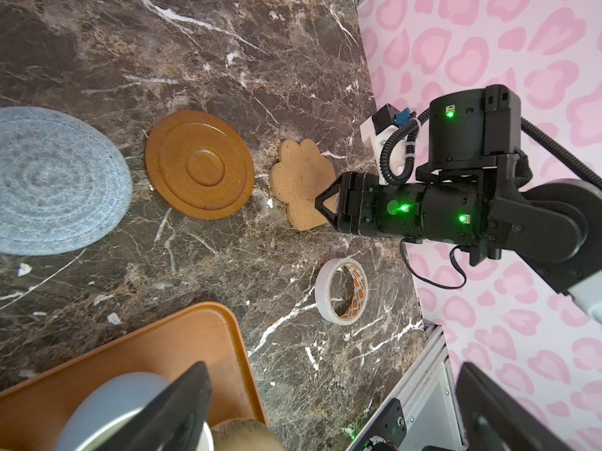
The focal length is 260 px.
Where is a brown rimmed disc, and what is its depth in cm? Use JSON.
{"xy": [199, 166], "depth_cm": 27.7}
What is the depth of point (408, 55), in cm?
52.7
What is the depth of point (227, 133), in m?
0.295
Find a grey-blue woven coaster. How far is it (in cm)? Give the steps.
Pixel: (40, 179)
Edge pixels: (52, 110), (52, 254)
Apparent size = 254 - 110 = 144 px
Actual size ~ 10.7 cm
Depth = focal length * actual size / apparent size = 260 * 10.7 / 144 = 19.3 cm
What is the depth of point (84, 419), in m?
0.159
